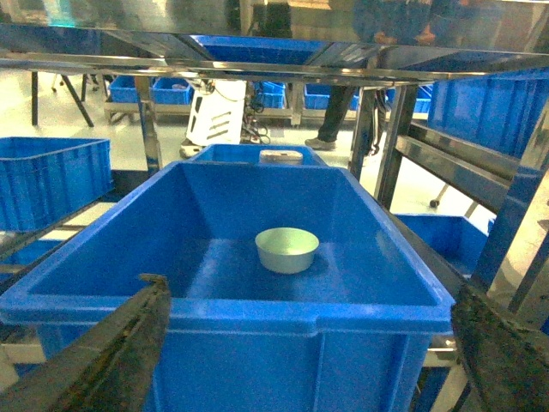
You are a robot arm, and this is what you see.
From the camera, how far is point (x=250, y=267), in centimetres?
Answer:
64.1 centimetres
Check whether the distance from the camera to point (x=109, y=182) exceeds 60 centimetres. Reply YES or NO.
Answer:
YES
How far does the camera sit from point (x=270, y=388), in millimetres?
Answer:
290 millimetres
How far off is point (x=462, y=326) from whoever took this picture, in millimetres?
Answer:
94 millimetres
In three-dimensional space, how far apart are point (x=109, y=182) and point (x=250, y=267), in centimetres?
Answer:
68.9 centimetres
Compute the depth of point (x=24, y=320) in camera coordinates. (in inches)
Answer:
9.8 inches
